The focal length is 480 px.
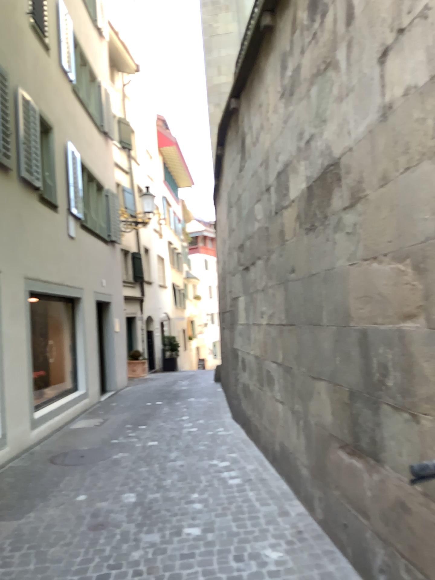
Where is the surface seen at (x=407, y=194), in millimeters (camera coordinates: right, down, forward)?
(810, -400, 2043)

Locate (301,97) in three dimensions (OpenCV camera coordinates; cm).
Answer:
(59, -136, 341)

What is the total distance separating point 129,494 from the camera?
4.15 meters

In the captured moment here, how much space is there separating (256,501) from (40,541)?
161 cm

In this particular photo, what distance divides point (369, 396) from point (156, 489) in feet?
8.15

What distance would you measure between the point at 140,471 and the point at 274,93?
3.78 metres

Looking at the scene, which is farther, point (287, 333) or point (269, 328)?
point (269, 328)

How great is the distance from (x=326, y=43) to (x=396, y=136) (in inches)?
44.9

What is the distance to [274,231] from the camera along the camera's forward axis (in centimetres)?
426

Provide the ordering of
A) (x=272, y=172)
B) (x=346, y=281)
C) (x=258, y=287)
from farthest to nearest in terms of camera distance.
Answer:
(x=258, y=287), (x=272, y=172), (x=346, y=281)

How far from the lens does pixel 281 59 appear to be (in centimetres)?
393

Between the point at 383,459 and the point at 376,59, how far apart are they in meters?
1.94

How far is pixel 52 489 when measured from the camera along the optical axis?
14.6ft

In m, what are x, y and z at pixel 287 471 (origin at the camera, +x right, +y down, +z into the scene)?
(0.58, 1.54, 4.02)

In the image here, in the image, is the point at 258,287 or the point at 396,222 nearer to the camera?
the point at 396,222

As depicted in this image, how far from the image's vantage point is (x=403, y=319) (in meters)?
2.14

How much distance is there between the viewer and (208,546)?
10.2 ft

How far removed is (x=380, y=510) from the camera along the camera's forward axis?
2.36 meters

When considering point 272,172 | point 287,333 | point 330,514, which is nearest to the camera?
point 330,514

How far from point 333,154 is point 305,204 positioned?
0.59 meters

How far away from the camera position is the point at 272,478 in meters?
4.21

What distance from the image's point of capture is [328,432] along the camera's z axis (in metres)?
3.06

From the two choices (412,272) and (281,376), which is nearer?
(412,272)
